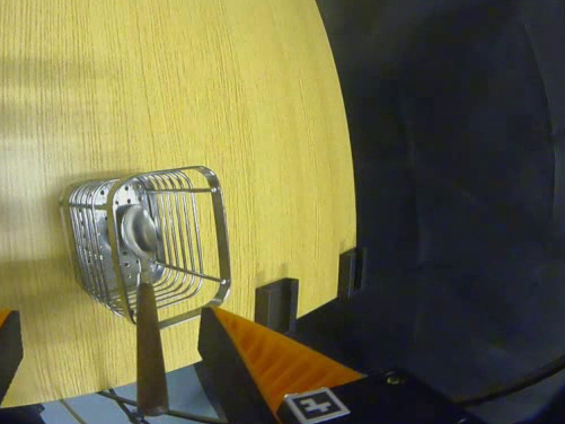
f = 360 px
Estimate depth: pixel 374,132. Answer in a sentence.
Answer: Measured from the camera, pixel 374,132 is 31.3 in away.
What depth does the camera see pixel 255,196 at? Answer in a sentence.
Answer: Pixel 255,196 has a depth from the camera of 15.8 in.
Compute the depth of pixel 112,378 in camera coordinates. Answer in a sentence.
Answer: Pixel 112,378 lies at roughly 11.1 in from the camera.
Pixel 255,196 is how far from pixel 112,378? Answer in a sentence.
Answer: The vector from pixel 112,378 to pixel 255,196 has a length of 10.2 in.
